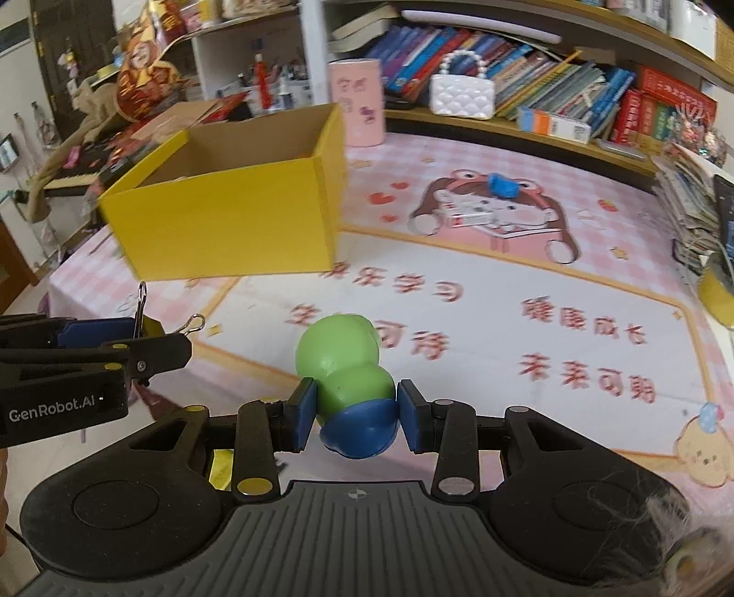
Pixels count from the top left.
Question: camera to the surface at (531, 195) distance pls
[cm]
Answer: 42.9 centimeters from the camera.

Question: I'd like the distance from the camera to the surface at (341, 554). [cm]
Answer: The camera is 3.9 centimeters from the surface at (341, 554).

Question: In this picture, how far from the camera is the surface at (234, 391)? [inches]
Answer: 9.7 inches, roughly.

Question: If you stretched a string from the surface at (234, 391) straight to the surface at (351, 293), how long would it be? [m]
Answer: Roughly 0.135 meters.

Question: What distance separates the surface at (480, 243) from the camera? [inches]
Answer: Its depth is about 13.9 inches.

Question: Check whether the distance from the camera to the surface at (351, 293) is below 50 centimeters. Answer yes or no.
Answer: yes

